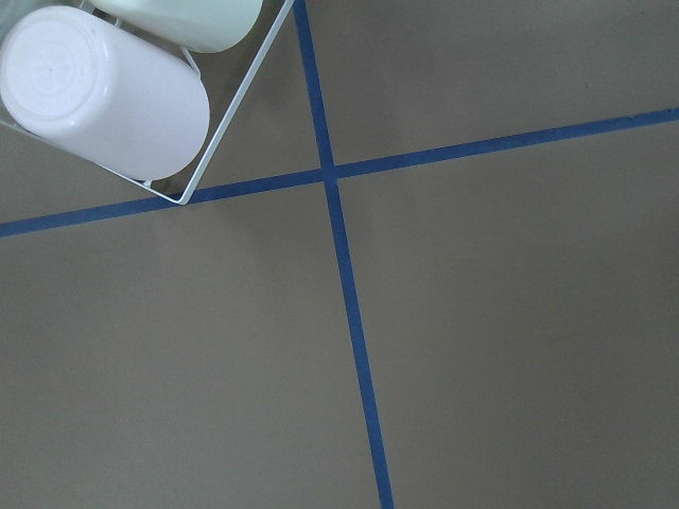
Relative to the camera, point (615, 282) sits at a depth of 0.38 m.
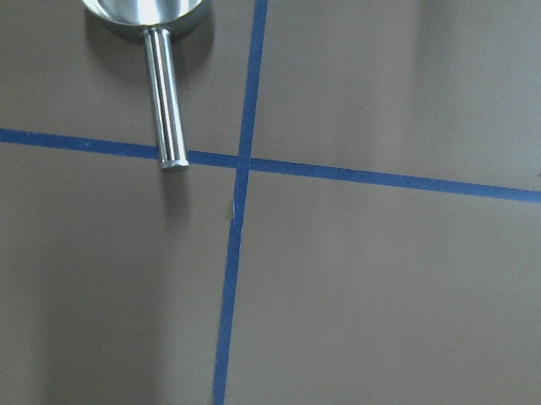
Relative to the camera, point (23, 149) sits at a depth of 0.29 m.
